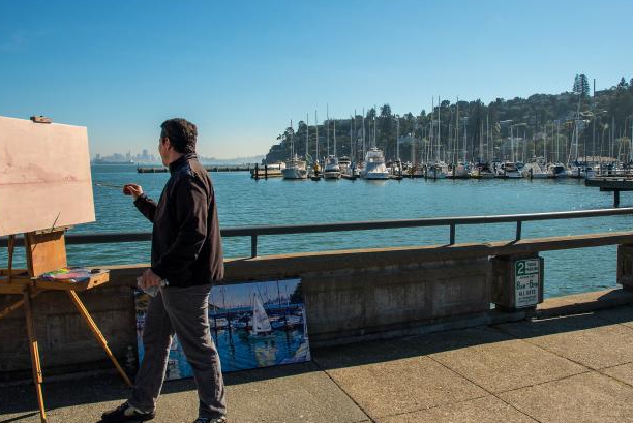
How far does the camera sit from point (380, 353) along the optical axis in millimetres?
5983

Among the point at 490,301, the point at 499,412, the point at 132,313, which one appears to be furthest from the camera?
the point at 490,301

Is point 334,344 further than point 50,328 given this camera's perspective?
Yes

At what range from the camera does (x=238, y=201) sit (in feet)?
246

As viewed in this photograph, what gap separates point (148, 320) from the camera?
4.50m

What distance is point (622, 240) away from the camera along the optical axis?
25.8 feet

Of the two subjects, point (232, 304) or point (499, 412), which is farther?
point (232, 304)

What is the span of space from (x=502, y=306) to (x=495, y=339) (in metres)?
0.89

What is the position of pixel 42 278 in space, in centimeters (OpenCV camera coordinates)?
(-201, 50, 452)

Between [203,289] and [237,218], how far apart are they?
46103mm

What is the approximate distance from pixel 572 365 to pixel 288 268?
9.52ft

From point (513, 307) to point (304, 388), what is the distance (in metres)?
3.19

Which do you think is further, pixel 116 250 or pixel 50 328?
pixel 116 250

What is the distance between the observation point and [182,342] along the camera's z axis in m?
4.31

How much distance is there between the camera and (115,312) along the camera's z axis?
540cm

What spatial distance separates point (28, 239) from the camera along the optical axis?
178 inches

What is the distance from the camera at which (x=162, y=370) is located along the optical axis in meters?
4.54

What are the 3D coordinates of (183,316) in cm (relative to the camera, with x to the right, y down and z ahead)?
(-93, 74, 425)

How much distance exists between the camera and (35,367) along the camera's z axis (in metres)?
4.26

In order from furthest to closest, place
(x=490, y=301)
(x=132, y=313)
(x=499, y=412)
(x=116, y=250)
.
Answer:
1. (x=116, y=250)
2. (x=490, y=301)
3. (x=132, y=313)
4. (x=499, y=412)

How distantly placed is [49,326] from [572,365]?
4768 millimetres

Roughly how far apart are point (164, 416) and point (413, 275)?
3.05 m

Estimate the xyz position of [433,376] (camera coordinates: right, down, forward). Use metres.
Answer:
(1.06, 1.50, 5.34)
